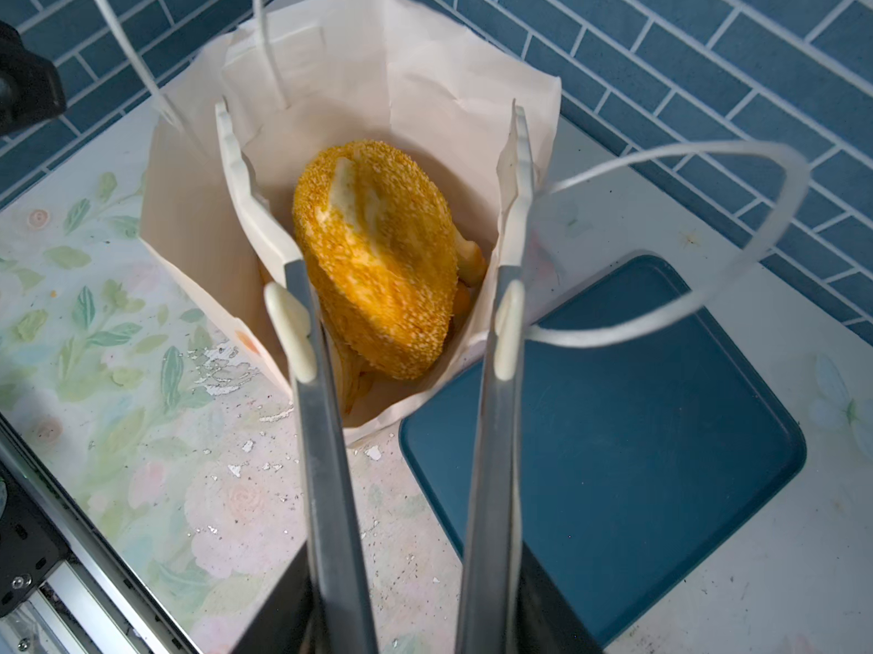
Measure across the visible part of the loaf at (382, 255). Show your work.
Real size ≈ 11.7 cm
Opposite edges: (315, 157), (444, 347)
Apparent size = √((444 − 315)² + (347 − 157)²) = 230 px
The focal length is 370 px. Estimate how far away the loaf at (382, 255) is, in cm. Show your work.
Distance = focal length × real size / apparent size = 370 × 11.7 / 230 = 18.8 cm
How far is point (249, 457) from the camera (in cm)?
39.0
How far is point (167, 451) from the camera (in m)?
0.388
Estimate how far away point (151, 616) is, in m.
0.359
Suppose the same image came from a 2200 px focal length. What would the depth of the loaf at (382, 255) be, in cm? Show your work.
Distance = focal length × real size / apparent size = 2200 × 11.7 / 230 = 111.9 cm
